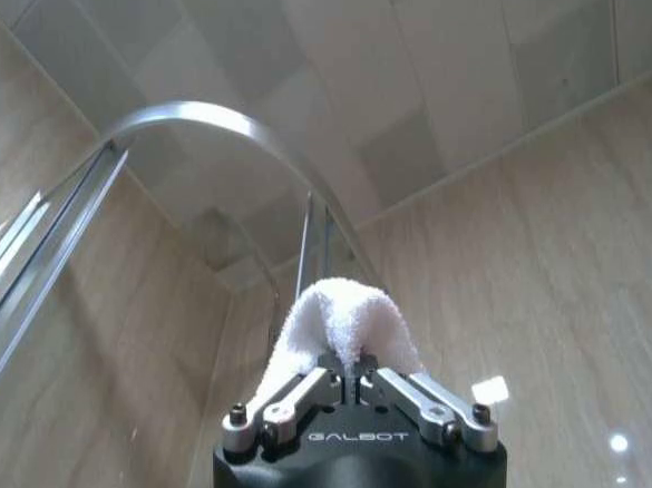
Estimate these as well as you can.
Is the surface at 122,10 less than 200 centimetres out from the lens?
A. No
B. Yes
B. Yes
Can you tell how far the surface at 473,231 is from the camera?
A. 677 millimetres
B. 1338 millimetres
B. 1338 millimetres
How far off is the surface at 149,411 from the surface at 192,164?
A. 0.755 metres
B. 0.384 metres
A. 0.755 metres
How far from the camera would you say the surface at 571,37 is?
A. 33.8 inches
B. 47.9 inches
B. 47.9 inches
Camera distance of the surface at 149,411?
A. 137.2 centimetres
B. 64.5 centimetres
A. 137.2 centimetres
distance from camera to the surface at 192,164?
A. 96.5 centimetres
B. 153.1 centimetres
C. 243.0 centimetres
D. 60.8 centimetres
B. 153.1 centimetres
